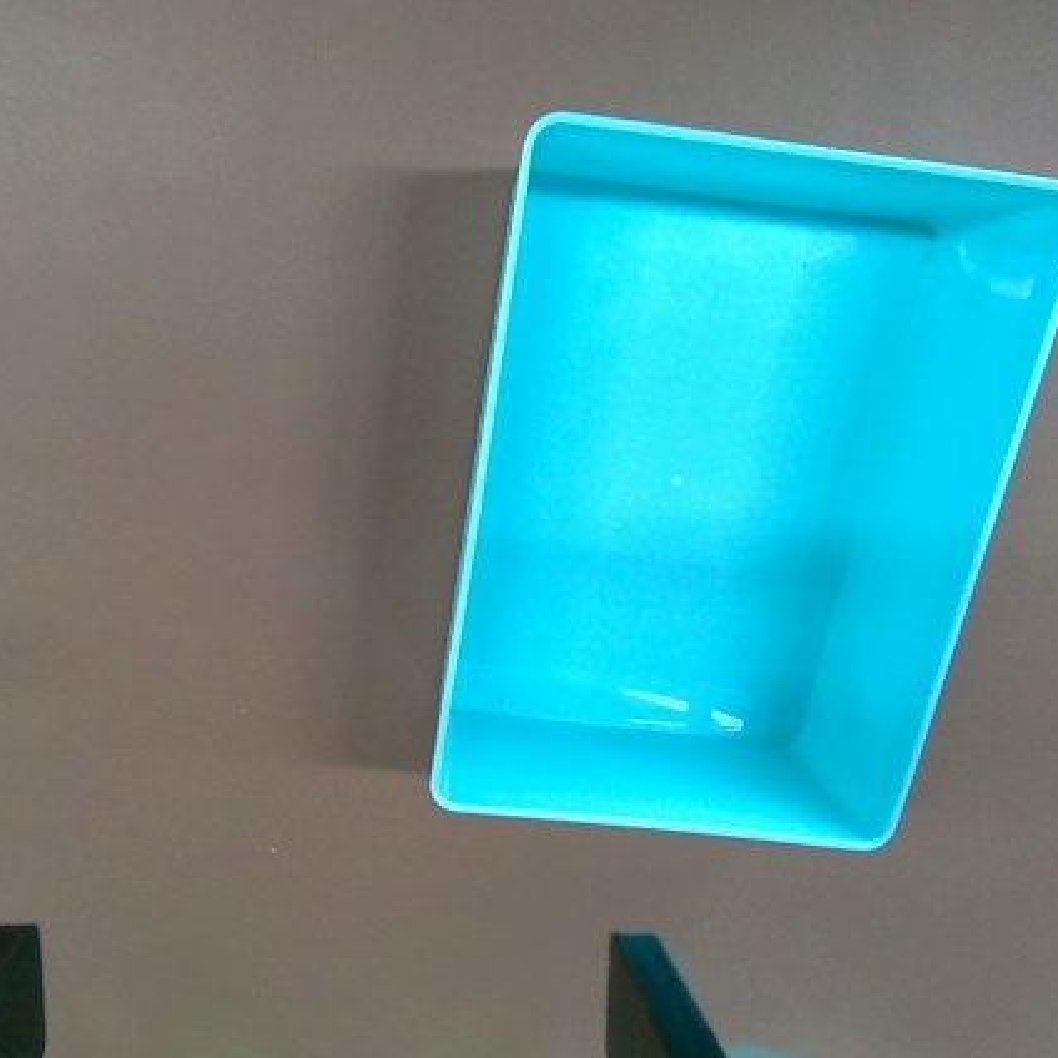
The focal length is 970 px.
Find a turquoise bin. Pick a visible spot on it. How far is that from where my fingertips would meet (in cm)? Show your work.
Where the fingertips would meet: pixel (334, 954), depth ≈ 16.4 cm
Turquoise bin: pixel (772, 350), depth ≈ 51.3 cm
Forward = object depth - fingertip depth = 51.3 - 16.4 = 34.9 cm
Right of the fingertips ≈ 21.1 cm
Down from the fingertips ≈ -19.4 cm
Straight-line distance = sqrt(forward^2 + right^2 + down^2) = sqrt(34.9^2 + 21.1^2 + (-19.4)^2) = 45.2 cm
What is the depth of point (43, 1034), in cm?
15.0
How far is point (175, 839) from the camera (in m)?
0.60
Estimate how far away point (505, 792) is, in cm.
49.7
